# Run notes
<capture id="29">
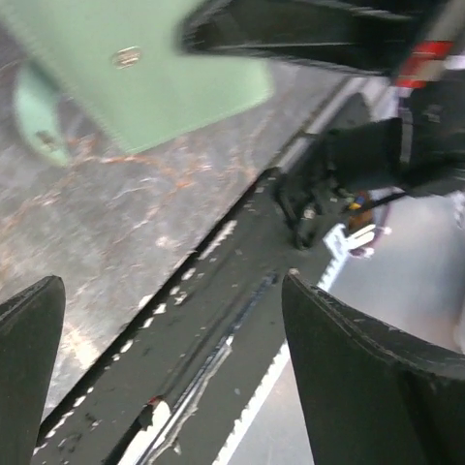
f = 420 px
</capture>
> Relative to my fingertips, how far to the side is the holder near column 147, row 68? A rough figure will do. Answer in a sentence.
The horizontal offset in the image from the tool tip to the holder near column 147, row 68 is 9 mm left.
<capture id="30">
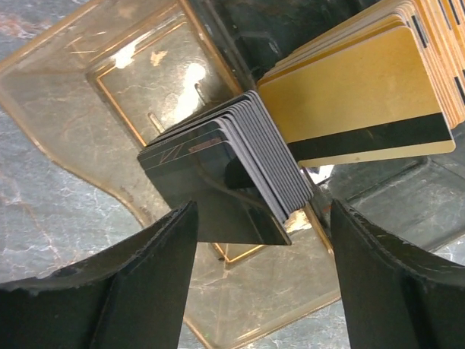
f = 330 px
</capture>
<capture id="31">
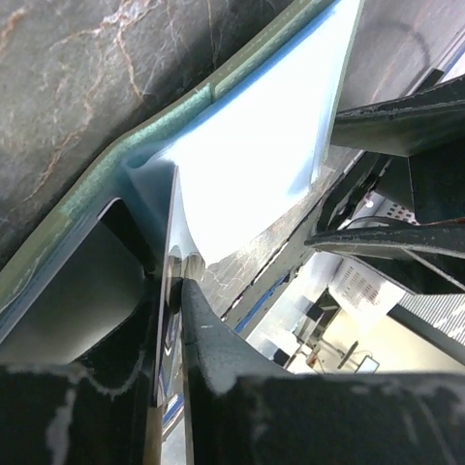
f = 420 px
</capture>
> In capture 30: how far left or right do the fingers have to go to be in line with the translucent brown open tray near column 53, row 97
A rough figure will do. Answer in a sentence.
The arm's lateral step to align the jaws with the translucent brown open tray near column 53, row 97 is 118 mm left.
